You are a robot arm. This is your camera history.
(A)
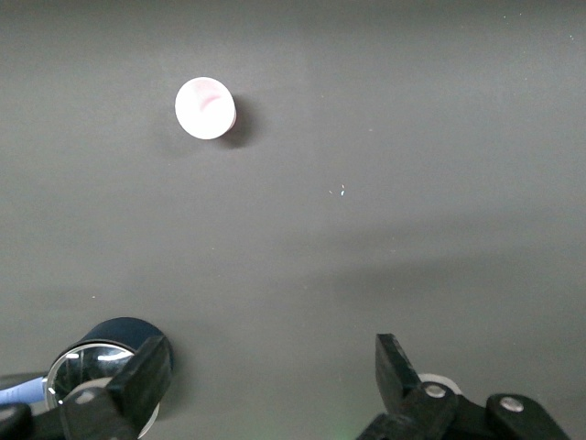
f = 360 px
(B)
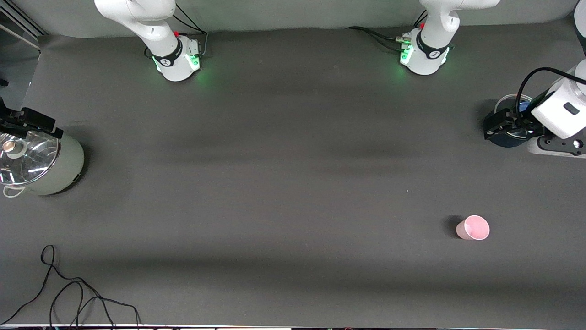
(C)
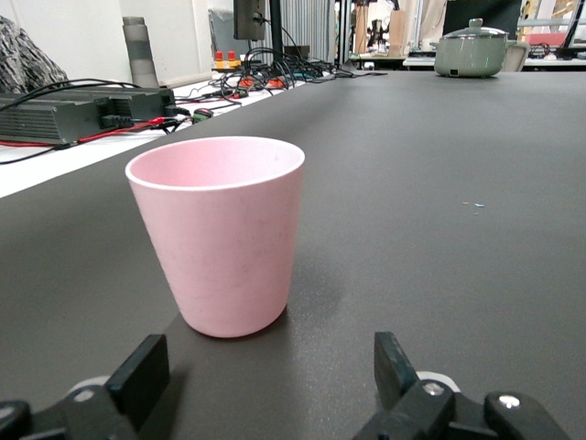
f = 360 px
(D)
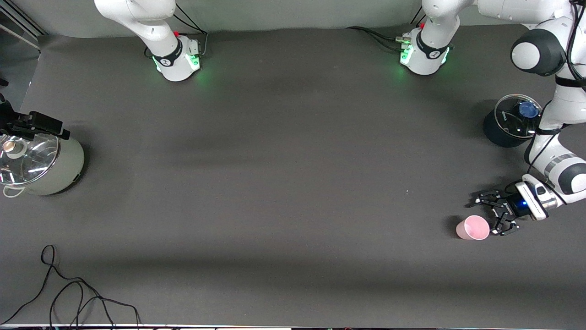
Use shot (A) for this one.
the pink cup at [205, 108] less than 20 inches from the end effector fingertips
Yes.

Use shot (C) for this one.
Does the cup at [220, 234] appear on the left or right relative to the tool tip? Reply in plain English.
Left!

